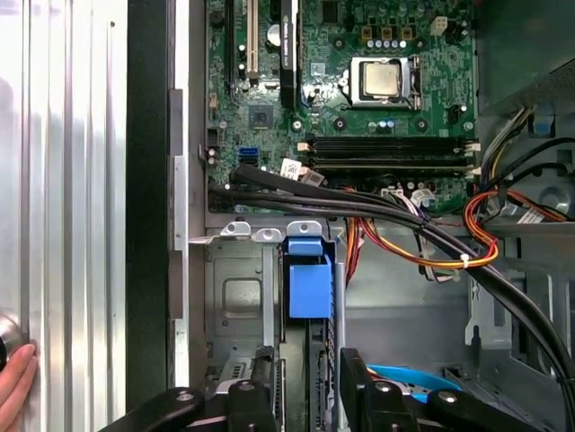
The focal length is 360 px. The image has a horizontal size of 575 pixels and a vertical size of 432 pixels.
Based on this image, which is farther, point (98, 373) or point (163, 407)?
point (98, 373)

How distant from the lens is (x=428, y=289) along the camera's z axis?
0.335 meters

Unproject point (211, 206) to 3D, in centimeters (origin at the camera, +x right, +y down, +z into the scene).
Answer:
(-6.7, -1.2, 31.3)

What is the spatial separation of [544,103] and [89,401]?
0.489 metres

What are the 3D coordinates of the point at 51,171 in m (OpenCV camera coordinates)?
(-0.223, -0.046, 0.332)

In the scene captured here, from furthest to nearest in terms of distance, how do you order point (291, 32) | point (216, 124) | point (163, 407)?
point (216, 124), point (291, 32), point (163, 407)

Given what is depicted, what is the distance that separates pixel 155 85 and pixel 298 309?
0.409 feet

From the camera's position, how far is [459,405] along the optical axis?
0.328 feet

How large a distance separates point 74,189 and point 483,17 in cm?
41.3

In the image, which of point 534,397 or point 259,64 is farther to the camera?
point 259,64

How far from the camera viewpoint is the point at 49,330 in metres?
0.328

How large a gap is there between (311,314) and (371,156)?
18.7 cm

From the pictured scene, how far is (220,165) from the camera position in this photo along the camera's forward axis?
31.8 centimetres

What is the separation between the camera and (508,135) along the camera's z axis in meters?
0.310

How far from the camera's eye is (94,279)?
331 millimetres

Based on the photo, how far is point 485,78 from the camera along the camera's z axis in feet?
1.059

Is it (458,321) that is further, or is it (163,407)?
(458,321)

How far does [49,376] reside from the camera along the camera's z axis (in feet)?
1.073

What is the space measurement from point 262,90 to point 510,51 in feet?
0.684

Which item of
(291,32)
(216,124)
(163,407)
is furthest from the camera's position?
(216,124)

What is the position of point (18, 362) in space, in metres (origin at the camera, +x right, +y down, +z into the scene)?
(-0.237, 0.125, 0.309)

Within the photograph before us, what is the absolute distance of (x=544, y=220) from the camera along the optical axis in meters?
0.278

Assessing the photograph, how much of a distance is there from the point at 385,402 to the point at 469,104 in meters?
0.310
